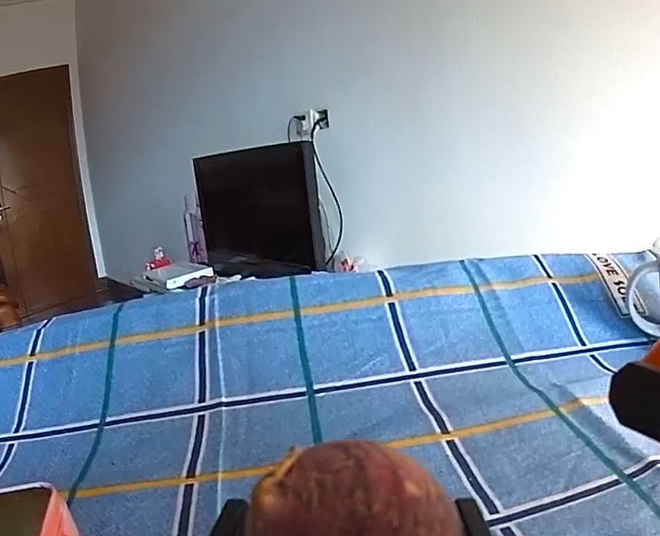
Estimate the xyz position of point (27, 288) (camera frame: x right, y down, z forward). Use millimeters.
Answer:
(-2559, 49, 3804)

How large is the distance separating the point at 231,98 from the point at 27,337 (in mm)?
1959

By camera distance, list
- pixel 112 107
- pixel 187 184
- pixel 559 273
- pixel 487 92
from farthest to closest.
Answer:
1. pixel 112 107
2. pixel 187 184
3. pixel 487 92
4. pixel 559 273

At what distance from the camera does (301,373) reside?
1.203 feet

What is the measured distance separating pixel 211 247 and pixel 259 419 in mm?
1962

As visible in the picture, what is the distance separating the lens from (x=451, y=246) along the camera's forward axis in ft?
4.844

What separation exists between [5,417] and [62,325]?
9.8 cm

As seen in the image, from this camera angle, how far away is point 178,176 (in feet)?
8.917

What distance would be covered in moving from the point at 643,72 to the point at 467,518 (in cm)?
120.9

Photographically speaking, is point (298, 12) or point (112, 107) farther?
point (112, 107)

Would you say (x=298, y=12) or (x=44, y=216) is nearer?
(x=298, y=12)

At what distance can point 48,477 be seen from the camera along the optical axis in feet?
0.907

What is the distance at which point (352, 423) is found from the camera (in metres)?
0.315

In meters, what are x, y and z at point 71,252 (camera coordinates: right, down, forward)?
(-2.251, -0.235, 4.077)

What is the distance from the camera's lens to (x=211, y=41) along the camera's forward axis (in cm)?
220.0

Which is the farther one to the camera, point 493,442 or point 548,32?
point 548,32

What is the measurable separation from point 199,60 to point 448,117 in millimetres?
1471

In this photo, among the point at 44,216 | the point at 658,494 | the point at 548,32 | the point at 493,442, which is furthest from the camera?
the point at 44,216

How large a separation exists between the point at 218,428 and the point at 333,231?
1.517 metres

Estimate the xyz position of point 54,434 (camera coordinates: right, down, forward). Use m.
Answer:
(-0.206, 0.112, 0.323)

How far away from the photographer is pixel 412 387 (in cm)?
35.3

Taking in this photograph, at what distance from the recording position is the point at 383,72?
152.1cm

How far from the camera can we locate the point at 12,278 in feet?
12.127
